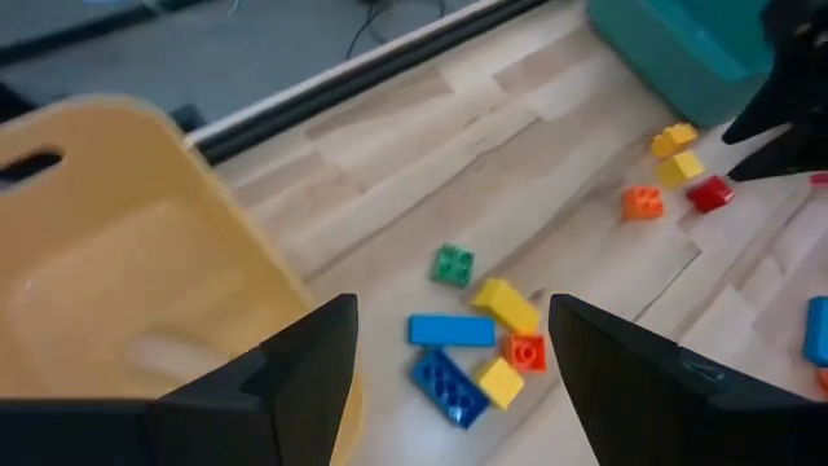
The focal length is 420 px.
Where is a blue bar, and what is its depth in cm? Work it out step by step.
Location: (452, 329)
Opposite edges: (408, 329), (495, 332)
Size in the image = √((495 - 408)² + (332 - 329)²) = 87 px
Physical size ≈ 7.9 cm
Distance = focal length × physical size / size in the image = 420 × 7.9 / 87 = 38.1 cm
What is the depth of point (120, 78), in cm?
130.5
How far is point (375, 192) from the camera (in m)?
0.412
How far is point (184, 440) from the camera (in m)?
0.041
